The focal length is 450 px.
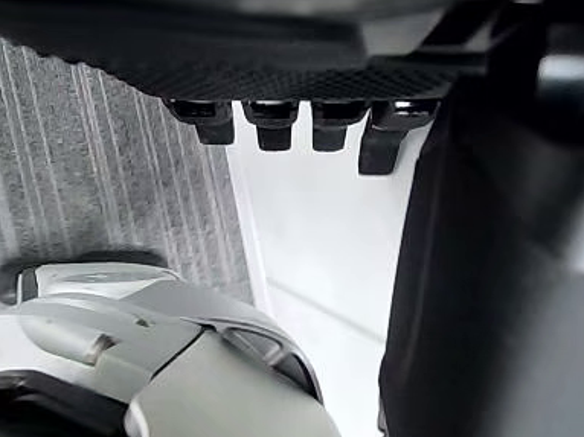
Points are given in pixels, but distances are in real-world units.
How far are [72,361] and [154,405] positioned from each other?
2.8cm

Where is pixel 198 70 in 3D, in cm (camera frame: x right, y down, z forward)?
(-1.3, -2.1, 6.6)

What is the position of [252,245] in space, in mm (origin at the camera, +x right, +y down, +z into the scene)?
(-54, 38, 638)

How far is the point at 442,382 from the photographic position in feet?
0.18

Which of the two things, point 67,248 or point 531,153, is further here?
point 67,248

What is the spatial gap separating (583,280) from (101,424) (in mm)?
73

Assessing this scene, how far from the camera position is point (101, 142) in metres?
0.59

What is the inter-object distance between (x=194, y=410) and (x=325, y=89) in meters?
0.06

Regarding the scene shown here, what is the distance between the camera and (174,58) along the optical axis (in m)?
0.06

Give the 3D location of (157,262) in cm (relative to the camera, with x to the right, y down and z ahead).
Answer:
(-17.9, 5.9, 61.8)

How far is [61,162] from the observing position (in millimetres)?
581

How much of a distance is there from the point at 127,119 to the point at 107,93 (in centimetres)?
4.0

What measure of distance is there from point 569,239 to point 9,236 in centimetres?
64.6

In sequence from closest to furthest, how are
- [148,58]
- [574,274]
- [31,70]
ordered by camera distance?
1. [574,274]
2. [148,58]
3. [31,70]

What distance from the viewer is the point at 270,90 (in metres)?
0.07

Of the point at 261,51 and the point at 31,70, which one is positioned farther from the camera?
the point at 31,70

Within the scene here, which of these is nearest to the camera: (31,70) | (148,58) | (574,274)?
(574,274)

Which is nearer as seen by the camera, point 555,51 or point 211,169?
point 555,51

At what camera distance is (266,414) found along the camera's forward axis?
89mm

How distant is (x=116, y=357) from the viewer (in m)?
0.10

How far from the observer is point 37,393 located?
0.08 m

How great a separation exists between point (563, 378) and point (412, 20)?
0.132 ft

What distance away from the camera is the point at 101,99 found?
0.59 metres
